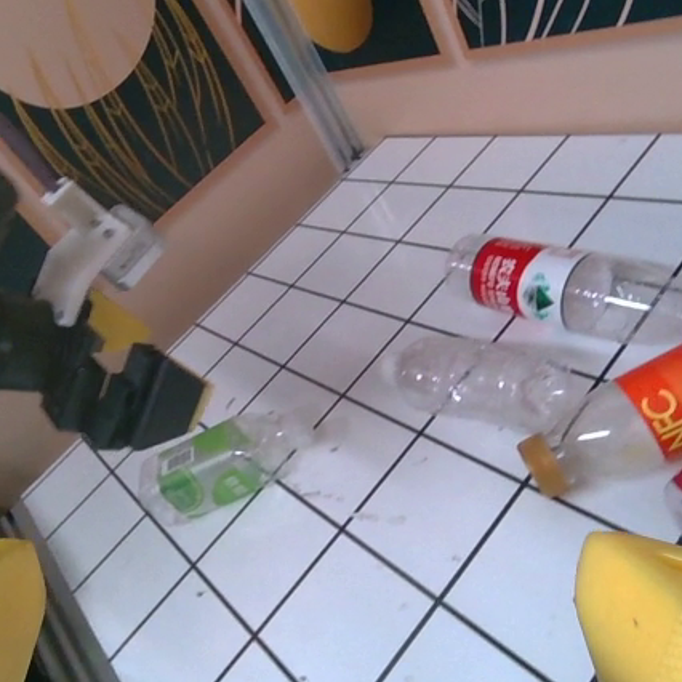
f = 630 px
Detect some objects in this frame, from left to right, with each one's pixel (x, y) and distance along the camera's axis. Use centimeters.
- clear plastic bottle: [229, 461]; 53.8 cm
- clear plastic bottle: [437, 375]; 52.5 cm

